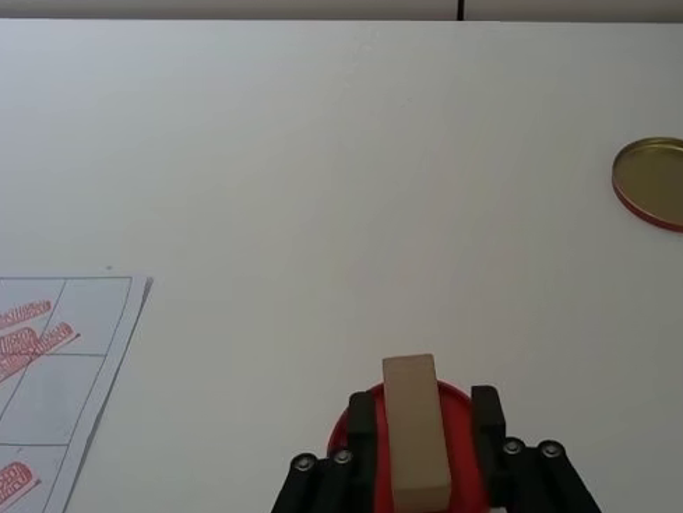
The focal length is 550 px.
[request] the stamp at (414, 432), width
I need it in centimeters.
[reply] 1.6 cm
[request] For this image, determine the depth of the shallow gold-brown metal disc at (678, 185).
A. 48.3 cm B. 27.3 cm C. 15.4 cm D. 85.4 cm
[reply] B.
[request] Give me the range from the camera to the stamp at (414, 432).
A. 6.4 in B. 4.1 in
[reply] A.
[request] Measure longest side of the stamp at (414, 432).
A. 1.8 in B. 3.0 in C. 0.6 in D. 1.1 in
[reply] A.
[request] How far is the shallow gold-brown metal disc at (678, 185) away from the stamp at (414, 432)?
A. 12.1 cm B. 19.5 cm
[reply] B.
